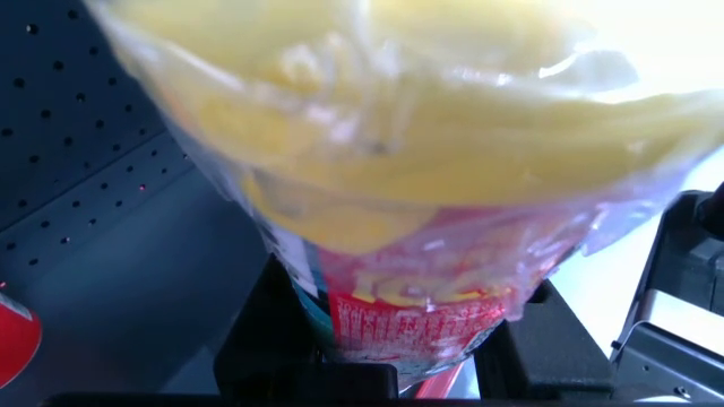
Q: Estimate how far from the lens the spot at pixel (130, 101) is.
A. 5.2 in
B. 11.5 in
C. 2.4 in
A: B. 11.5 in
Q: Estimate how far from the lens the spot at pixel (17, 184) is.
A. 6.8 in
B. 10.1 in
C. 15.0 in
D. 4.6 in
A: B. 10.1 in
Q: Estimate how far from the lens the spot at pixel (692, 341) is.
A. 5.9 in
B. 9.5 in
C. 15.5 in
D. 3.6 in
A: C. 15.5 in
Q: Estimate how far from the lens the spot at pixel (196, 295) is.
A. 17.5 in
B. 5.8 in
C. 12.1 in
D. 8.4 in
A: C. 12.1 in
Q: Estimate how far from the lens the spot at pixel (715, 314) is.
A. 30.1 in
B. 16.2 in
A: B. 16.2 in
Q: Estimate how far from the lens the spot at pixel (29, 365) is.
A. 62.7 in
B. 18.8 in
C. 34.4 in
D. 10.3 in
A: D. 10.3 in
